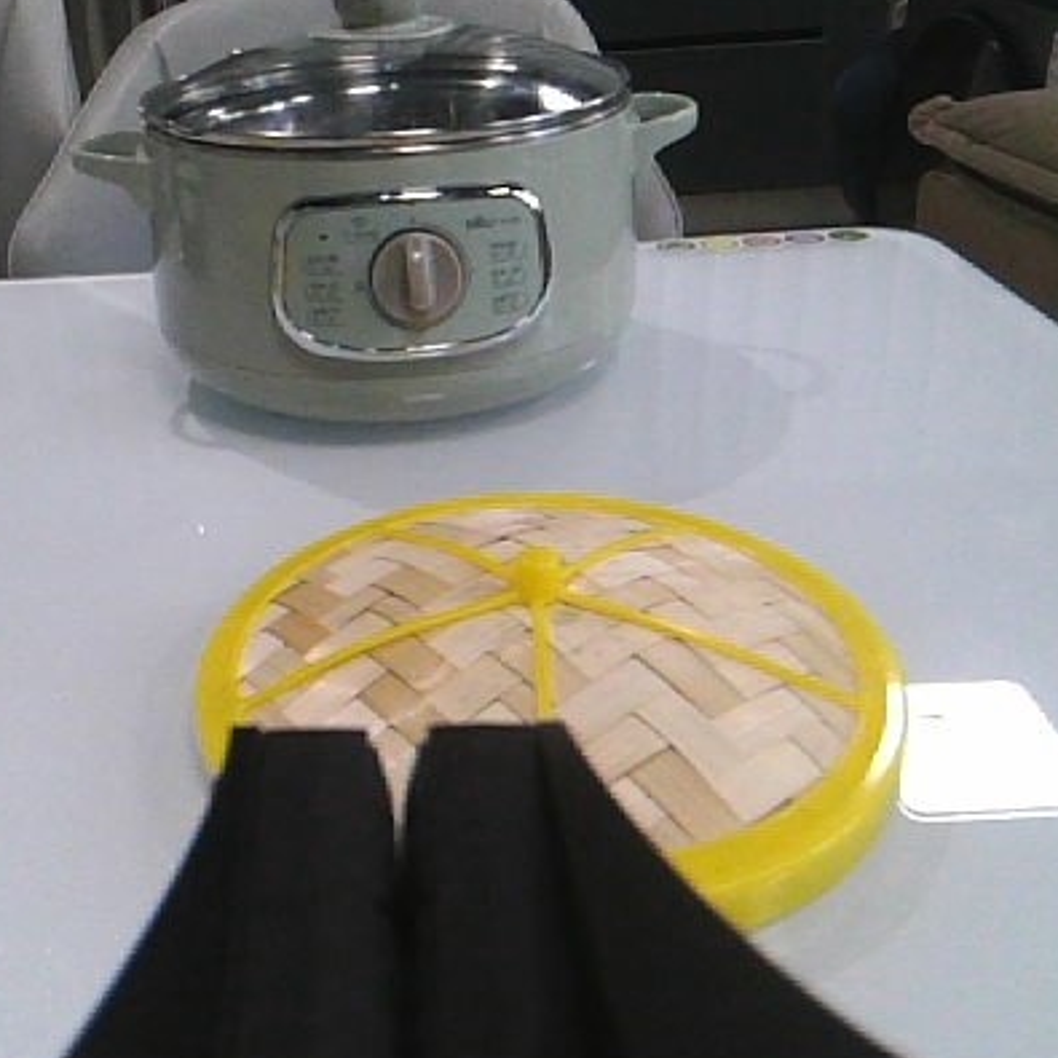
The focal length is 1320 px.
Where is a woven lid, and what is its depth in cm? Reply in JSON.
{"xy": [719, 678], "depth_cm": 38.3}
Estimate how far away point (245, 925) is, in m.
0.088
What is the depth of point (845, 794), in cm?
35.3
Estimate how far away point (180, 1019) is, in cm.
7.9
